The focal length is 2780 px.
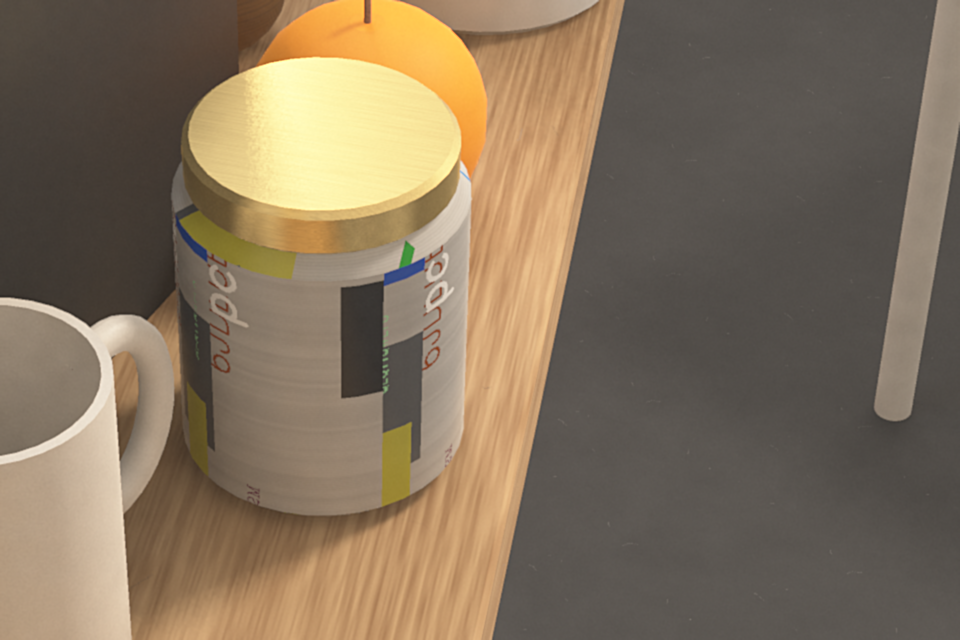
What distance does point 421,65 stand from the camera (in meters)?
0.88

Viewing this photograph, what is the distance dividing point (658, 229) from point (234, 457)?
1490mm

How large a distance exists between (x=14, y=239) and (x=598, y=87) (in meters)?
0.28

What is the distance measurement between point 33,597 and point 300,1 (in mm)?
374

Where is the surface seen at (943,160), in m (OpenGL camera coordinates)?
(0.324, 0.112, -1.944)

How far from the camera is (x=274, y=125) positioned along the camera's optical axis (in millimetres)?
774

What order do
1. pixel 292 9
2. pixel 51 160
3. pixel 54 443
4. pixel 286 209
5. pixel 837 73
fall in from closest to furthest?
pixel 54 443 → pixel 286 209 → pixel 51 160 → pixel 292 9 → pixel 837 73

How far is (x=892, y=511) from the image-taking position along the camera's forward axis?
201.5 cm

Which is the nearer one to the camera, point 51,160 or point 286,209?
point 286,209

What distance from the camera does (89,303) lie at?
84.3 cm

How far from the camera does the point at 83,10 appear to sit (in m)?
0.79

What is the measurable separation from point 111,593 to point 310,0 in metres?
0.35

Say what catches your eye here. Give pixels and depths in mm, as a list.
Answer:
- jar (322, 285): 754 mm

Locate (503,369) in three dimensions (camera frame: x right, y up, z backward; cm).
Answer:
(0.7, -1.6, -87.0)

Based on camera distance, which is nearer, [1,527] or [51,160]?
[1,527]

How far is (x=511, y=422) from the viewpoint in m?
0.85

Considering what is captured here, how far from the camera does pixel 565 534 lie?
1986 millimetres

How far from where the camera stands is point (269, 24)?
3.235ft
